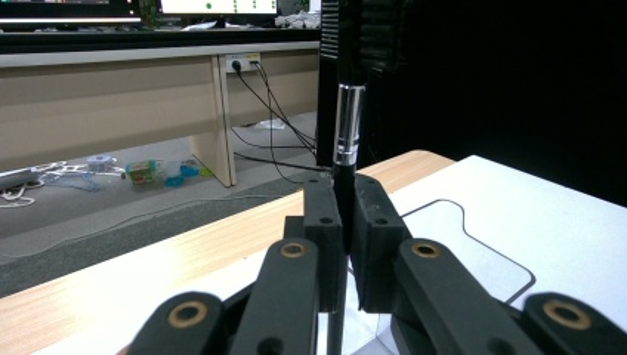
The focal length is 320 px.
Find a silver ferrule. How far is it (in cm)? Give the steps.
Pixel: (351, 93)
Opposite edges: (344, 165), (352, 85)
Apparent span = sqrt((352 - 344)**2 + (165 - 85)**2) = 80 px
True span ~ 2.3 cm
Depth = focal length * true span / apparent span = 320 * 2.3 / 80 = 9.2 cm
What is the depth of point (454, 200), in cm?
38.9
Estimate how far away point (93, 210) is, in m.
1.435
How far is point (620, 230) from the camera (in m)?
0.349
